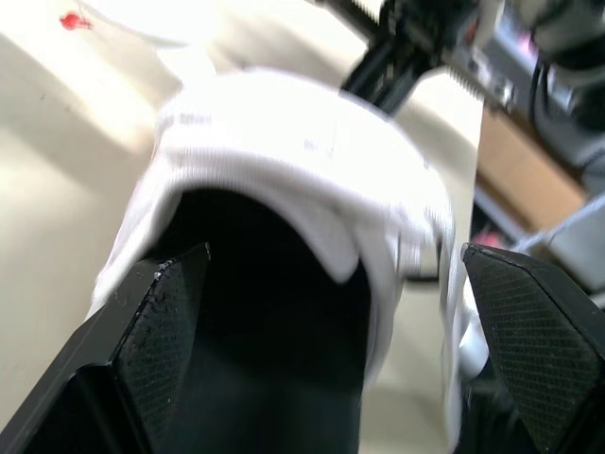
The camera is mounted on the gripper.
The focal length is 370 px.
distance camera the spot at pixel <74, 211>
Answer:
Approximately 13.3 centimetres.
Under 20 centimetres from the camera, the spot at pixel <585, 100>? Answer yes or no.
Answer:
No.
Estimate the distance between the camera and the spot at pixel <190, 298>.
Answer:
Approximately 8.4 centimetres.
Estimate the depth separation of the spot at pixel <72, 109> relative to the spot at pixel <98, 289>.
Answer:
Approximately 6.5 centimetres.
